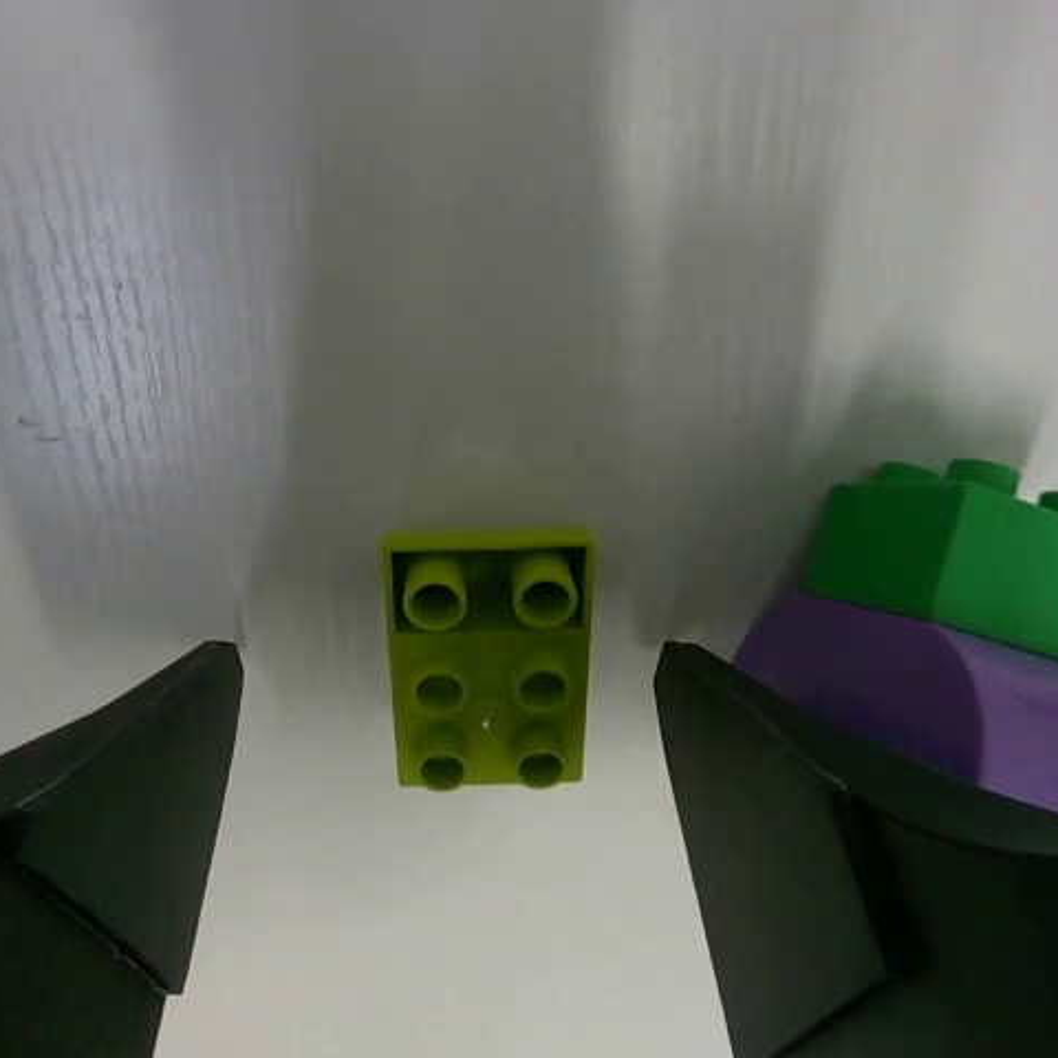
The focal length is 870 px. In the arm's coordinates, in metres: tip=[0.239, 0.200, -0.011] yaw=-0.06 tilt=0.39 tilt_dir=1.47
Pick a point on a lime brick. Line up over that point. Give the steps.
Lime brick: pixel (486, 605)
Where the gripper would land: (445, 665)
Gap right in the image: about 0.006 m
Gap up in the image: about 0.018 m
Image right, in the arm's axes = (cos(yaw), sin(yaw)) = (cos(-0.06), sin(-0.06)) = (0.998, -0.060)
Image up, in the arm's axes = (-sin(yaw), cos(yaw)) = (0.060, 0.998)
Move = gap right * image right + gap up * image up = 0.006 * (0.998, -0.060) + 0.018 * (0.060, 0.998) = (0.007, 0.018) m
New position = tip + move = (0.239, 0.200) + (0.007, 0.018) = (0.246, 0.218) m
Length of the move = sqrt(0.007^2 + 0.018^2) = 0.019 m
Already lined up (within 0.02 m)? 0.019 < 0.02, so yes
